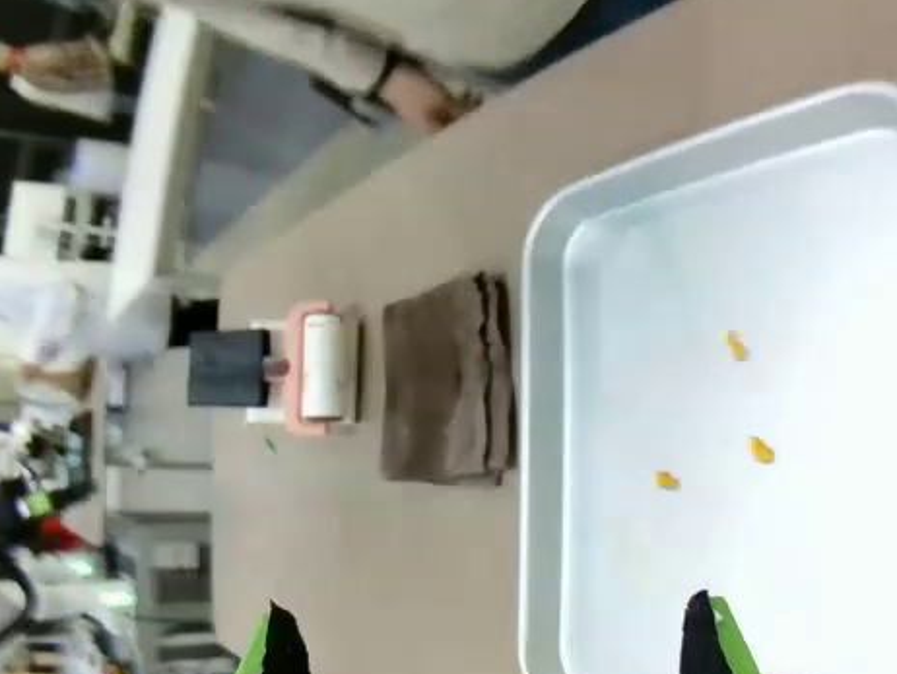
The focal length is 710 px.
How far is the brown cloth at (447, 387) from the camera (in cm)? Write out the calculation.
Physical span ~ 16.4 cm
Edges: (446, 482), (449, 282)
Span in the image = sqrt((449 - 446)**2 + (482 - 282)**2) = 200 px
Distance = focal length * physical span / span in the image = 710 * 16.4 / 200 = 58.2 cm
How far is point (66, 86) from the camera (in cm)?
396.8
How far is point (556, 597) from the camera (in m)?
0.47
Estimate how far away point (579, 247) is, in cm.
47.9
